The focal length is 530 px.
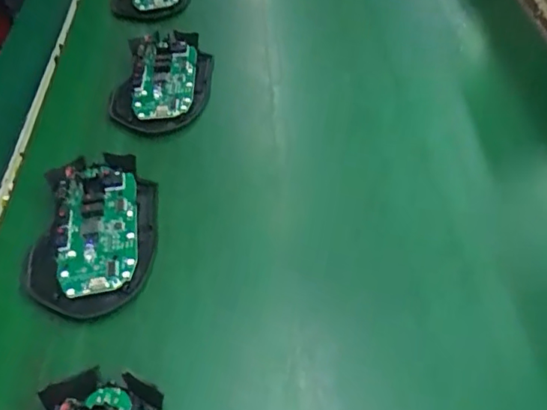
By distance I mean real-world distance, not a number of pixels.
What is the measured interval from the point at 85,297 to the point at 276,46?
0.860 metres

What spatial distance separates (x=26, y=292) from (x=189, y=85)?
203 mm

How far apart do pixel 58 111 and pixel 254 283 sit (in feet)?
1.202

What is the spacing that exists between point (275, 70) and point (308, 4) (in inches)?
8.76

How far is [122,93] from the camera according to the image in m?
0.434

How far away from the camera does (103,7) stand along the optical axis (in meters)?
0.548

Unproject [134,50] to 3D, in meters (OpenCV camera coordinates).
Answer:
(-0.122, -0.136, 0.468)

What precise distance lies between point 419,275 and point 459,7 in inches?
11.28

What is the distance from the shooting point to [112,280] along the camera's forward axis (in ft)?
0.989

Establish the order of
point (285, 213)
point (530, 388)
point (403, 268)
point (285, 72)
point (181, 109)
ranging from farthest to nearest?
point (285, 72) > point (285, 213) > point (403, 268) > point (530, 388) > point (181, 109)

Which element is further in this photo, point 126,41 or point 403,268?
point 403,268

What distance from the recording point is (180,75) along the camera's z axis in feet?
1.429

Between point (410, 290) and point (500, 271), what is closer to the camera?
point (500, 271)

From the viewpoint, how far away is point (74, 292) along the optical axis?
0.986 ft

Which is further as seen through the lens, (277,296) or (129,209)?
(277,296)

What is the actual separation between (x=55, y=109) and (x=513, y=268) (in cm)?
43.6

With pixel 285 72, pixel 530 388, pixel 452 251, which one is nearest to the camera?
pixel 530 388

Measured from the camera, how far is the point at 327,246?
659mm

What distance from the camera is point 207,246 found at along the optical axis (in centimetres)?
78.1

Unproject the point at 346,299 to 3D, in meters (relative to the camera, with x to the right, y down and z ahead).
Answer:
(0.089, 0.116, 0.652)

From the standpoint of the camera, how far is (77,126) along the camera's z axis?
449mm

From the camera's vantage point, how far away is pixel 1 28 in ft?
3.958

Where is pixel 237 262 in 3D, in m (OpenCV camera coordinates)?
(-0.052, 0.083, 0.760)
